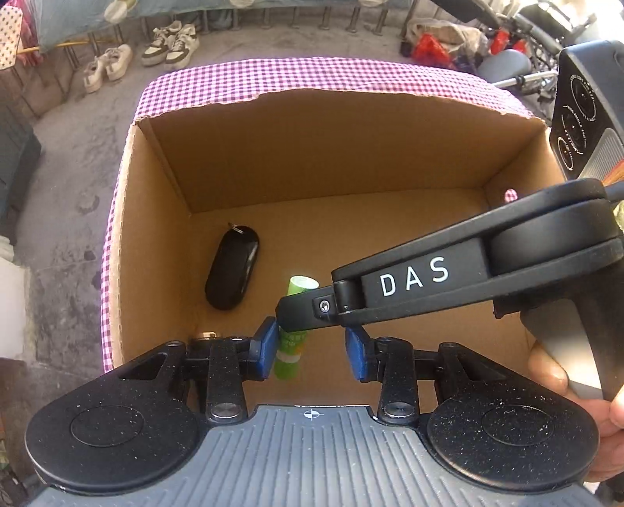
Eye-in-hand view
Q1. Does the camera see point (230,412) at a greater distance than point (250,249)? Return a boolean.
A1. false

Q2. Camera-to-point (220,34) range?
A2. ~1024 mm

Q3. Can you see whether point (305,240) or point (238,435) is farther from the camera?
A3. point (305,240)

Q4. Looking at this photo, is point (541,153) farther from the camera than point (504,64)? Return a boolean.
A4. false

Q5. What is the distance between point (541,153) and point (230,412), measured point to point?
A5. ~280 mm

